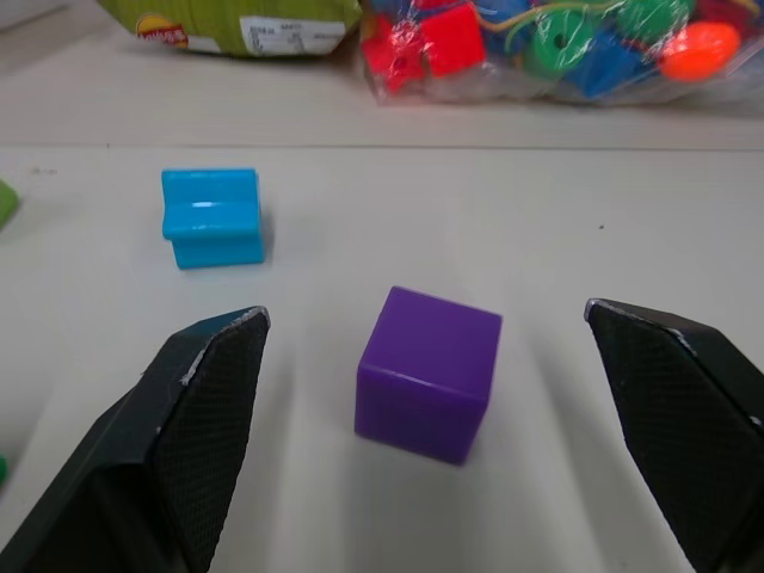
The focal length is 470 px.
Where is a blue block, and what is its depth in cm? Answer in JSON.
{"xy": [213, 217], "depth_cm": 15.1}
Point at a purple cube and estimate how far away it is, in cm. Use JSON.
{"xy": [429, 374], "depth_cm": 10.1}
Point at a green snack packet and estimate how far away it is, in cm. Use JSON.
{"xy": [228, 22], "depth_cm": 27.9}
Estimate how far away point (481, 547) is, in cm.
9.8
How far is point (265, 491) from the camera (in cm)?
10.4
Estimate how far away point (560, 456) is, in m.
0.114
